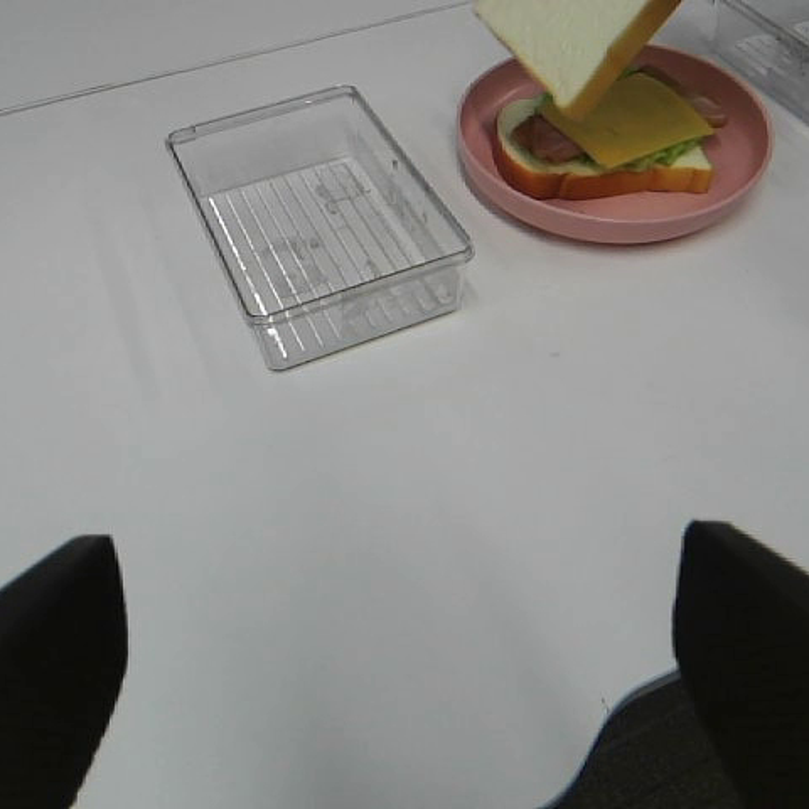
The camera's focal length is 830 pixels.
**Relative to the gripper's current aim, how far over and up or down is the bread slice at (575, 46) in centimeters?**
right by 11.1, up by 7.4

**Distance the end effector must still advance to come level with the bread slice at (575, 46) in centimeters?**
41.8

